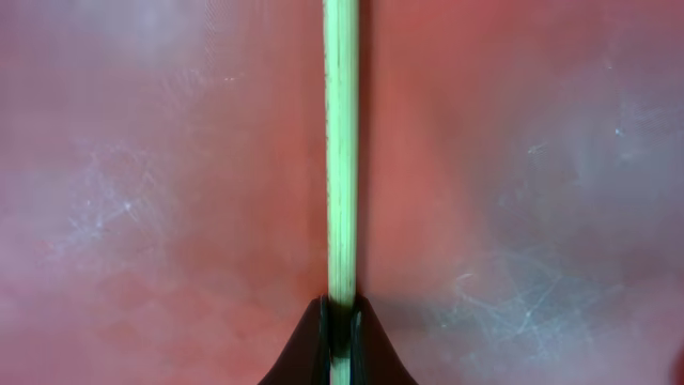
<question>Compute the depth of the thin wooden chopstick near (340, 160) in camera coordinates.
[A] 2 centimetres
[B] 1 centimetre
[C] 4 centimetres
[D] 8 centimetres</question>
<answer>[D]</answer>
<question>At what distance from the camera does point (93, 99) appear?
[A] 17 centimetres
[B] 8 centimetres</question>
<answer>[B]</answer>
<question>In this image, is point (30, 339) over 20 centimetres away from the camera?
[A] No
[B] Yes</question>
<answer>[A]</answer>
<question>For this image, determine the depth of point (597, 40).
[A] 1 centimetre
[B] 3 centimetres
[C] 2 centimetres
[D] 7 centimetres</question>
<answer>[D]</answer>
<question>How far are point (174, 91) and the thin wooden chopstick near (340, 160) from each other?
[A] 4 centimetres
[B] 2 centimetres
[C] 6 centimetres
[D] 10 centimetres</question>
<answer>[A]</answer>
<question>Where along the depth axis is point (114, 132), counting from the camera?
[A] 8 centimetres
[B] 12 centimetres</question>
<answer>[A]</answer>
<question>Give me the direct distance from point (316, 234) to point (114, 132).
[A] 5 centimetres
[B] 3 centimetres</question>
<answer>[A]</answer>
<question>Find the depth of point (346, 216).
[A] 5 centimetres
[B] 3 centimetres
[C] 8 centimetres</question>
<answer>[C]</answer>
